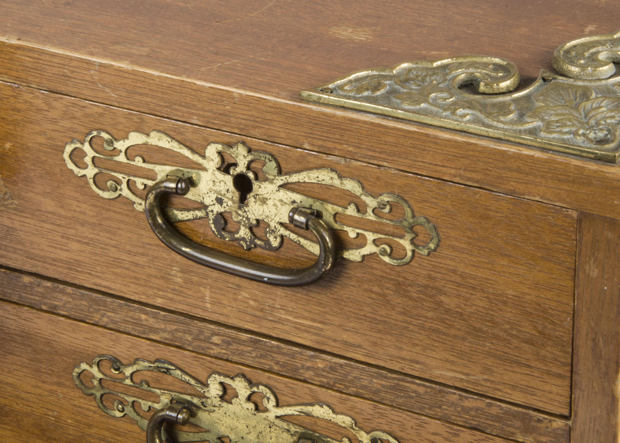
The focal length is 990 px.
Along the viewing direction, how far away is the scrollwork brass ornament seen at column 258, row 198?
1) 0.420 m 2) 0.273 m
2
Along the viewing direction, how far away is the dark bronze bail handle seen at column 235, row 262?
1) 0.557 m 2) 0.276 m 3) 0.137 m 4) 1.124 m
2
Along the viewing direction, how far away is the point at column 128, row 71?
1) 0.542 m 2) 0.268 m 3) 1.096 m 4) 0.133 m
2
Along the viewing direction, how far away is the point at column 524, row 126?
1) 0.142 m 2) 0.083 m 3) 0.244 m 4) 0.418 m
3
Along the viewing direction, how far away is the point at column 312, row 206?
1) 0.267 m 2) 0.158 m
1
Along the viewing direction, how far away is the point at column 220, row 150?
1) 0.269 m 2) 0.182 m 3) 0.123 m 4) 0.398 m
1
